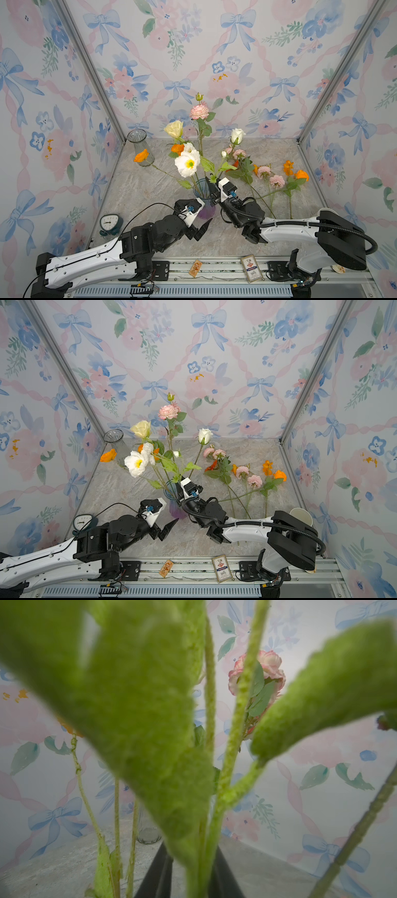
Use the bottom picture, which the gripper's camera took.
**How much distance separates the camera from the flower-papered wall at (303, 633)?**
It's about 20.2 inches away.

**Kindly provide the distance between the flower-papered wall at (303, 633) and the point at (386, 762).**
I get 14.8 inches.

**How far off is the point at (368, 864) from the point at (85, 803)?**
32.8 inches

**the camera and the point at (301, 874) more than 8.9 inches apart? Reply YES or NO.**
YES

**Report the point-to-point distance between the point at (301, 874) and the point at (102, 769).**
Straight line: 27.9 inches.

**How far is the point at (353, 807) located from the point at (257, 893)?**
I'd say 12.7 inches.

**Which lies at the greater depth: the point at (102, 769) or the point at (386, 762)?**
The point at (102, 769) sits farther back.

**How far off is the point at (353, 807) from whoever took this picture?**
18.8 inches, roughly.

